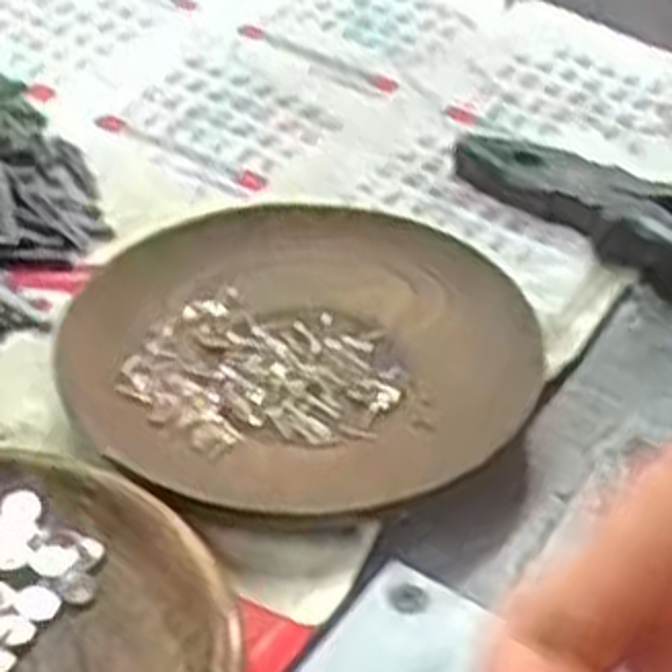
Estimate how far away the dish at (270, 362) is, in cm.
37.7
